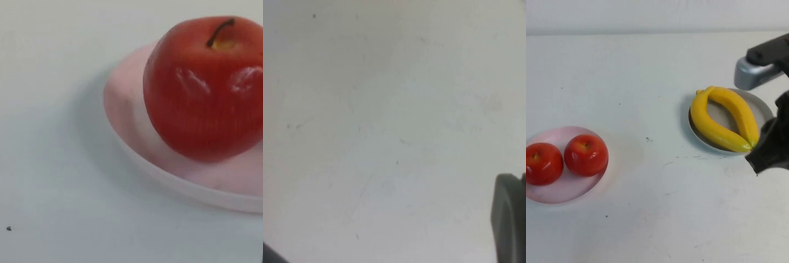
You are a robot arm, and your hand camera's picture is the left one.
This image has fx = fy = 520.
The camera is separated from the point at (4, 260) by 26 centimetres.
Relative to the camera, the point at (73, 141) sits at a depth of 33 centimetres.
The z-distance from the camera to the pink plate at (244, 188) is 30 centimetres.
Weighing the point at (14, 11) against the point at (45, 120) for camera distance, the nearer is the point at (45, 120).
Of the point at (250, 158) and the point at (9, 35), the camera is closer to the point at (250, 158).
